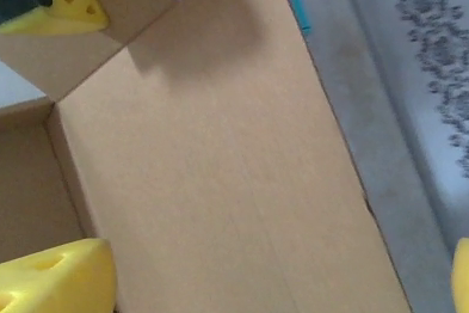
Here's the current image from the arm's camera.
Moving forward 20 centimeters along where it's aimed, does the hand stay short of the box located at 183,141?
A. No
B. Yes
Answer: A. No
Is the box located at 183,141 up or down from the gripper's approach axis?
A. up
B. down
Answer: B. down
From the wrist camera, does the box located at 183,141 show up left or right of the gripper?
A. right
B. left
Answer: B. left
